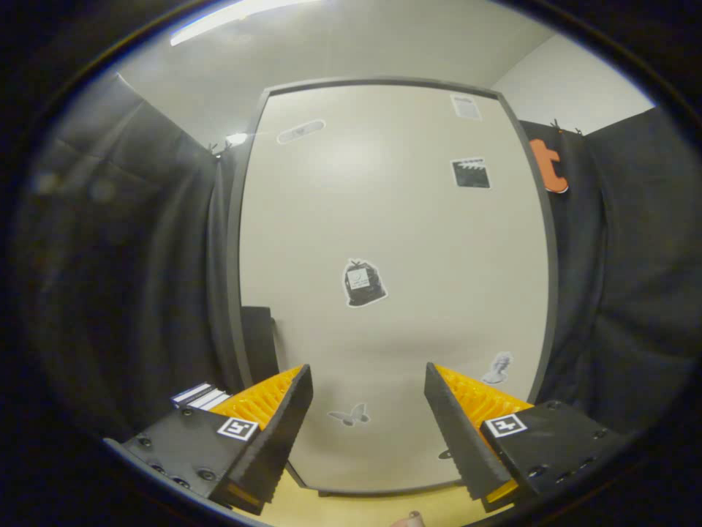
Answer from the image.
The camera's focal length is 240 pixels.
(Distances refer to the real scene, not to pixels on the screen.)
* **the spot at column 472, row 270–the spot at column 247, row 210 distance:** 27.3 cm
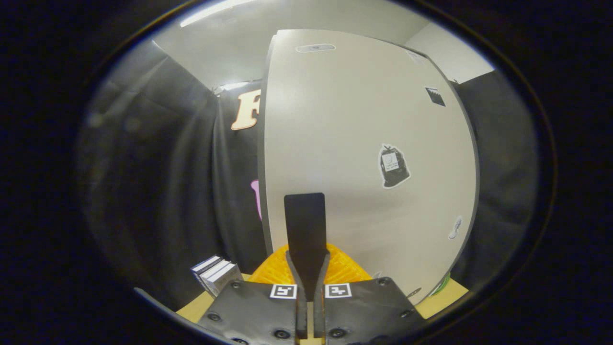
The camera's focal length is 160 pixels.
* **the spot at column 180, row 172–the spot at column 239, row 262 distance:** 62.1 cm
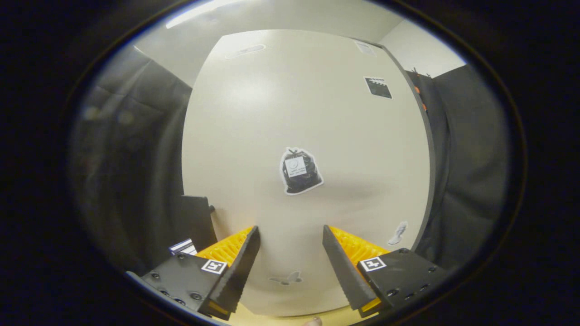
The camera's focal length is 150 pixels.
* **the spot at column 226, row 163–the spot at column 406, row 123 distance:** 26.8 cm
